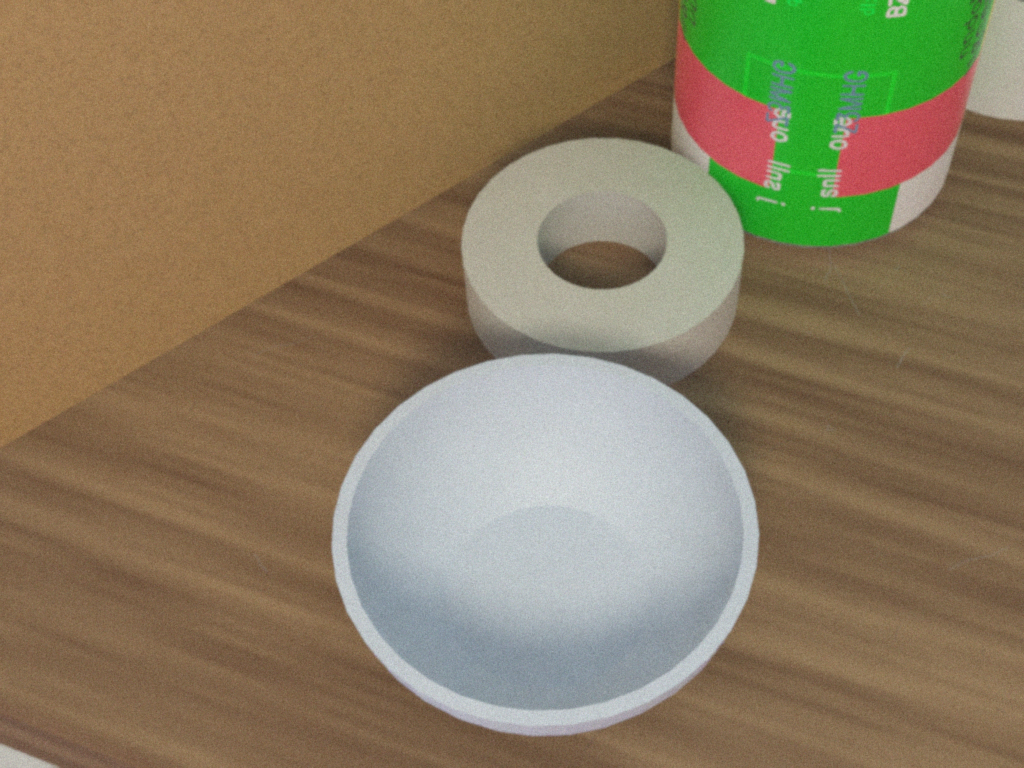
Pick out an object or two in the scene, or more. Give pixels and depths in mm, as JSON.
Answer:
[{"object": "bowl", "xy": [545, 543], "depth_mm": 336}]

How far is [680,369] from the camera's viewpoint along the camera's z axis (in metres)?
0.362

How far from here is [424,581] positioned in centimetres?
32.8

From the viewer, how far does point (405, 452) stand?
1.070 ft

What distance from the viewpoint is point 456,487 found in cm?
33.7

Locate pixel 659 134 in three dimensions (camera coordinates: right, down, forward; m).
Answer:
(0.041, -0.069, 0.414)

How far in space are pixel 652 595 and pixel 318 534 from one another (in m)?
0.078

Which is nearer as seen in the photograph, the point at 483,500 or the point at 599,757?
the point at 599,757

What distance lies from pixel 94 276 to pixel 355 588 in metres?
0.103

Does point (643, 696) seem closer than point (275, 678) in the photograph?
Yes

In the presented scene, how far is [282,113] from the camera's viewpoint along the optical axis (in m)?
0.348

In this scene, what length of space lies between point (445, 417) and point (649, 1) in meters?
0.145

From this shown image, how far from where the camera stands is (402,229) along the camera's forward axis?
1.305ft

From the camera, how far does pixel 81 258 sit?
33.8cm

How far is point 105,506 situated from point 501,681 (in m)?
0.105

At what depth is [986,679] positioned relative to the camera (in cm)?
31.7

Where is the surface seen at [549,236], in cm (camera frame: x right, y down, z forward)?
(1.0, -3.8, 38.1)

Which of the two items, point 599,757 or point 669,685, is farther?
point 599,757
